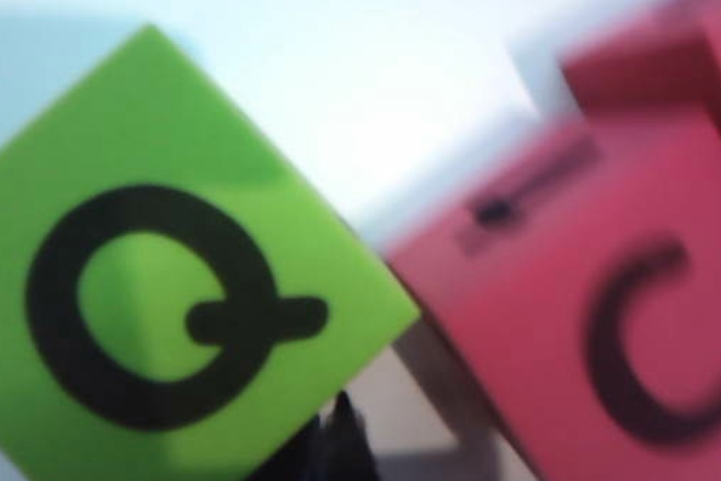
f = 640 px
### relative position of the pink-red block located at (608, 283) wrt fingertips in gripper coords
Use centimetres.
right by 4.2, up by 1.7, forward by 1.0

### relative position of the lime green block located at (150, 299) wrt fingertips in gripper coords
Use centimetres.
left by 2.0, up by 2.4, back by 0.2

